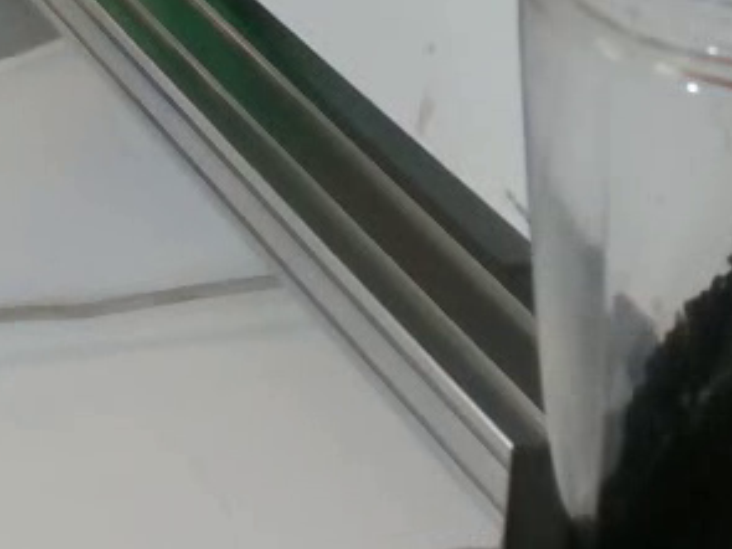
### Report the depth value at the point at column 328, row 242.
about 66.5 cm

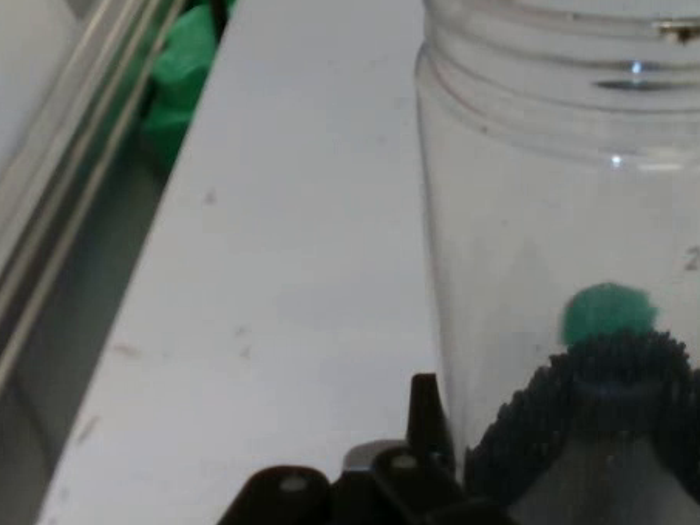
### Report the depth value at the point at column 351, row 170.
about 62.0 cm

